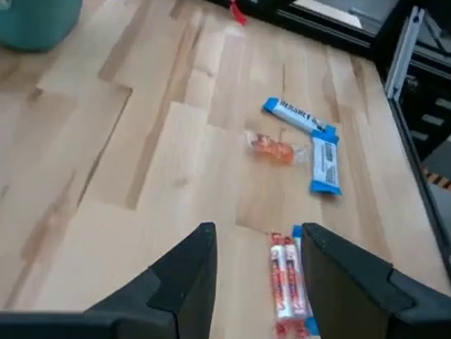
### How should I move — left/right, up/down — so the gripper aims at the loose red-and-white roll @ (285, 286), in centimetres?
It needs 3.6 centimetres to the right and 12.7 centimetres down.

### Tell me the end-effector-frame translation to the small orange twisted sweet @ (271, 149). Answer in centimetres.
Using the gripper's own axes, the move from the fingertips to the small orange twisted sweet @ (271, 149) is 3.6 centimetres to the right, 5.1 centimetres down and 27.9 centimetres forward.

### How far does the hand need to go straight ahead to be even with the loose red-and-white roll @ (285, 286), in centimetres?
14.4 centimetres in the pointing direction.

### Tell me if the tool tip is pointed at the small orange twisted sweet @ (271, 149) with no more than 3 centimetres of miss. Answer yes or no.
No.

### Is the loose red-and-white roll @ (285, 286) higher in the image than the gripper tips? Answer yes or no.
No.

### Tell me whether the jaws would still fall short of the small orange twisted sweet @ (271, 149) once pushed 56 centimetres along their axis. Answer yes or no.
No.

